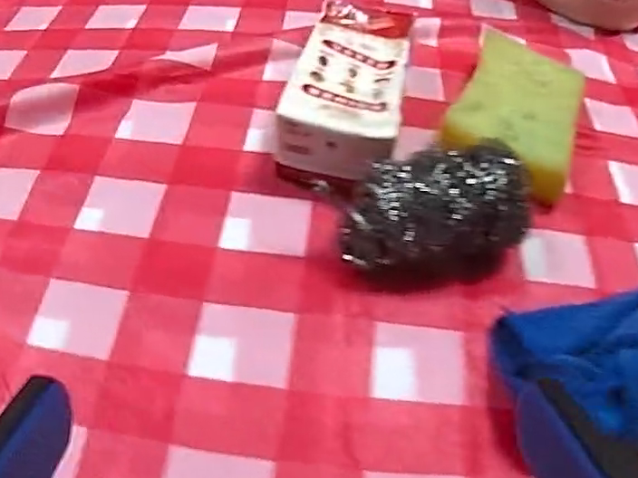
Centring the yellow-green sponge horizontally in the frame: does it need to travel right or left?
Left.
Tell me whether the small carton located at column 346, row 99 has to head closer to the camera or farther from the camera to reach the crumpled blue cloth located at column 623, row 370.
Closer.
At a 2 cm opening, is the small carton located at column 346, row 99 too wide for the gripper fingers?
Yes.
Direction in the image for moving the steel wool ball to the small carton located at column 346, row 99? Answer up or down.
Up.
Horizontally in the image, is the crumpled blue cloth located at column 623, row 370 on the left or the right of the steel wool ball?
Right.
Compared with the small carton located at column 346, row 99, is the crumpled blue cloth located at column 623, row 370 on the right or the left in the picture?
Right.
